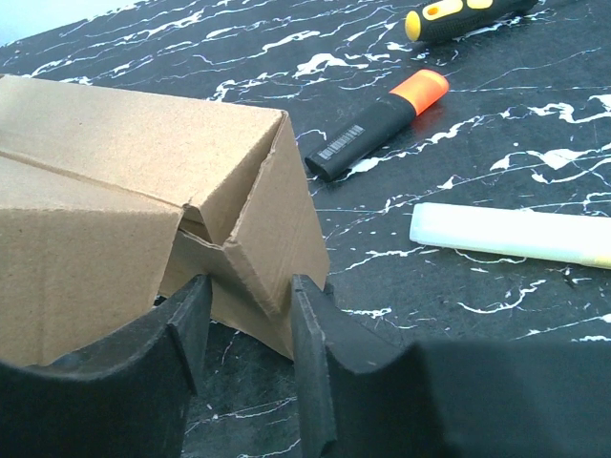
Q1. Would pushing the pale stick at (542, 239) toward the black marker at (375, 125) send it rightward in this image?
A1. no

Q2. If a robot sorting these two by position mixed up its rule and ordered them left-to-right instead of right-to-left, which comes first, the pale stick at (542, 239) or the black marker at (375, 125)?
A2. the black marker

